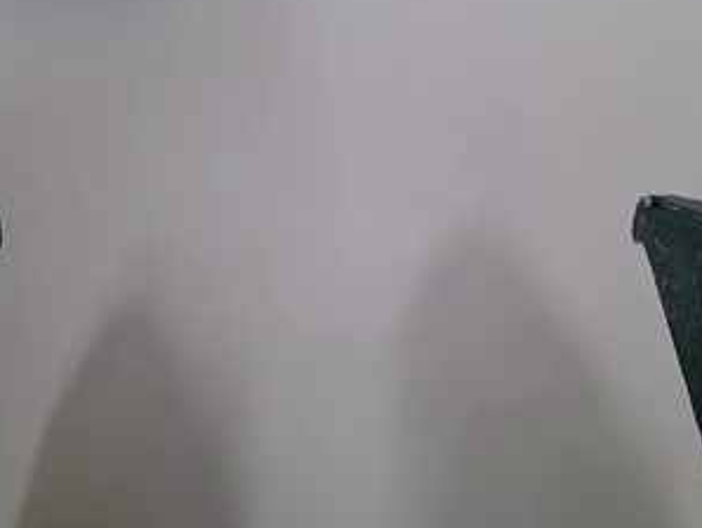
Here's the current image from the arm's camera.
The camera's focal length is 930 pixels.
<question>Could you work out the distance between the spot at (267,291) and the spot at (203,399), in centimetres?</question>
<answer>The distance is about 2.0 cm.</answer>
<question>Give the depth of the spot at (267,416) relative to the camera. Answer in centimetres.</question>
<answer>Roughly 12.2 cm.</answer>
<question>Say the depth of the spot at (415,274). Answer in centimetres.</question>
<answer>Around 13.8 cm.</answer>
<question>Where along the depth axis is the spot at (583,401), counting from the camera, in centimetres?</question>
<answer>Around 12.4 cm.</answer>
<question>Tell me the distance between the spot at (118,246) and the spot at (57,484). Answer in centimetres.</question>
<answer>I'd say 3.9 cm.</answer>
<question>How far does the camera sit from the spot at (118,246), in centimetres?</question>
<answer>13.9 cm from the camera.</answer>
